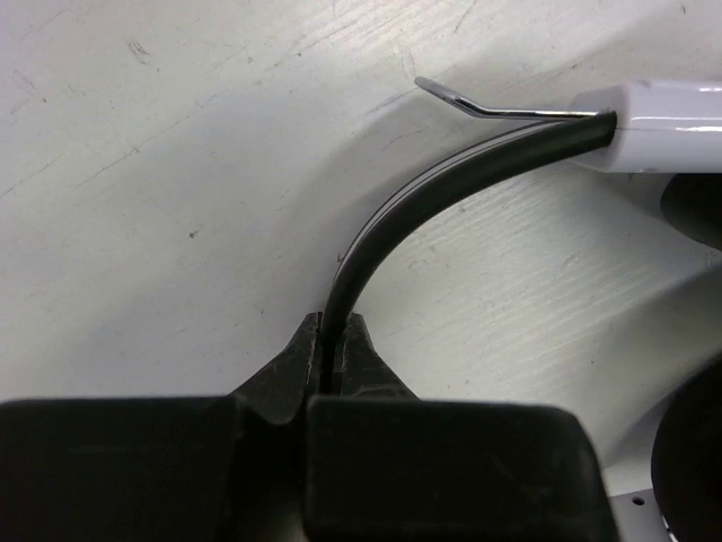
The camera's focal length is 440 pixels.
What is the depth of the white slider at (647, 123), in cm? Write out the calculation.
True span ≈ 2.0 cm
Endpoints: (647, 81), (647, 172)
Span in the image = 172 − 81 = 91 px
Distance = focal length × true span ÷ span in the image = 440 × 2.0 ÷ 91 = 9.7 cm
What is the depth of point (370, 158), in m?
0.133
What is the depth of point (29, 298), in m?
0.143
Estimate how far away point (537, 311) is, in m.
0.156
